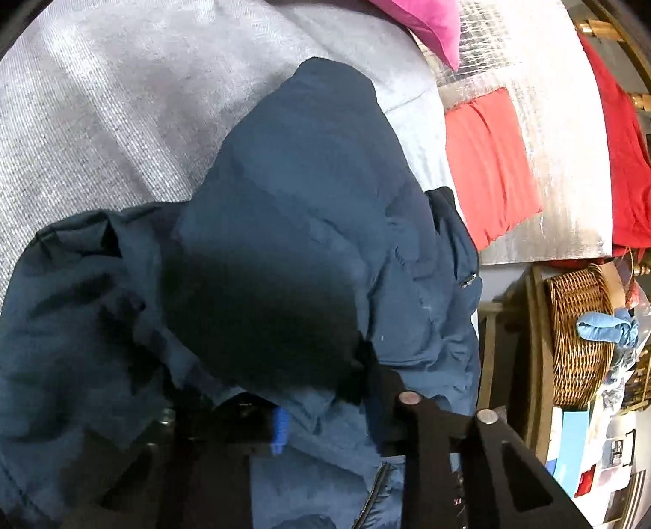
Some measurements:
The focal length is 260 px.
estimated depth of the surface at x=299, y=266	9.3 cm
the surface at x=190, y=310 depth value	8.1 cm
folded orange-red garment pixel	x=486, y=159
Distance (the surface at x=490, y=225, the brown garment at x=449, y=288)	Not in frame
